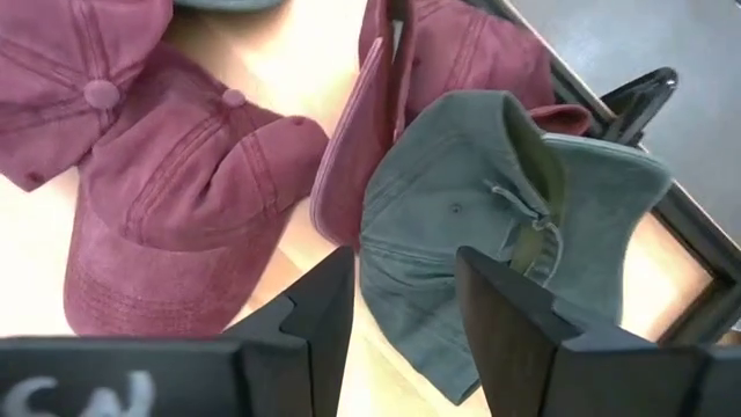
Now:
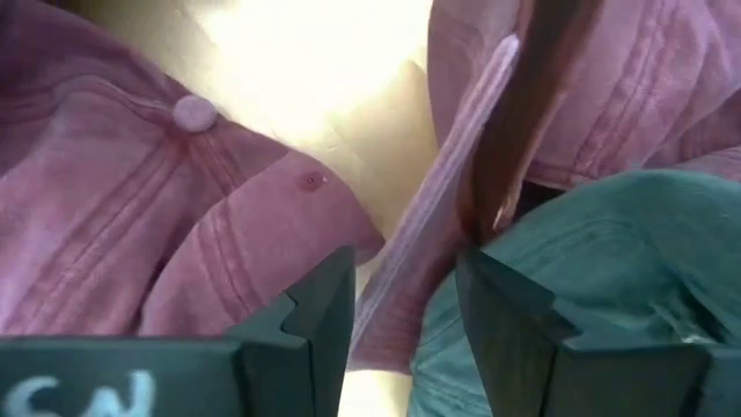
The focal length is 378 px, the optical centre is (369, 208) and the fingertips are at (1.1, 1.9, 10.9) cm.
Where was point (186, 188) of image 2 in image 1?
[229, 134]
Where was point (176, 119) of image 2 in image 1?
[223, 100]
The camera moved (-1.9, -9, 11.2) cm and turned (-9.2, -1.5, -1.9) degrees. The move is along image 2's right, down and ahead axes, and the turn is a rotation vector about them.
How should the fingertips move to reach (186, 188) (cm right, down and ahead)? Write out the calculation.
In image 1: (229, 134)
Lens distortion: small
With the camera's turn undone = (229, 134) rotated by (9.2, 1.5, 1.9) degrees = (238, 65)
Parallax in y = 65 − 188 = -123 px
Pixels from centre = 65 − 208 = -143 px
Depth = (focal length × move down − pixels from centre × move ahead) / parallax = (378 × (-9) − (-143) × 11.2) / (-123) = (-3402 − (-1601.6)) / (-123) = -1800.4 / (-123) = 14.6 cm
Right of the camera = (x − centre x) × depth / focal length = (186 − 369) × 14.6 / 378 = -7.1 cm
Down from the camera = (y − centre y) × depth / focal length = (188 − 208) × 14.6 / 378 = -0.8 cm
Offset = (right, down, depth) − fingertips = (-7.1, -0.8, 14.6) − (1.1, 1.9, 10.9) = (-8.2, -2.7, 3.7) cm
Between the fingers? no
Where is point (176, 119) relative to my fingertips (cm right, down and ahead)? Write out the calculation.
In image 1: (223, 100)
Lens distortion: small
With the camera's turn undone = (223, 100) rotated by (9.2, 1.5, 1.9) degrees = (230, 27)
Parallax in y = 27 − 119 = -92 px
Pixels from centre = 27 − 208 = -181 px
Depth = (focal length × move down − pixels from centre × move ahead) / parallax = (378 × (-9) − (-181) × 11.2) / (-92) = (-3402 − (-2027.2)) / (-92) = -1374.8 / (-92) = 14.9 cm
Right of the camera = (x − centre x) × depth / focal length = (176 − 369) × 14.9 / 378 = -7.6 cm
Down from the camera = (y − centre y) × depth / focal length = (119 − 208) × 14.9 / 378 = -3.5 cm
Offset = (right, down, depth) − fingertips = (-7.6, -3.5, 14.9) − (1.1, 1.9, 10.9) = (-8.7, -5.4, 4.0) cm
Between the fingers? no
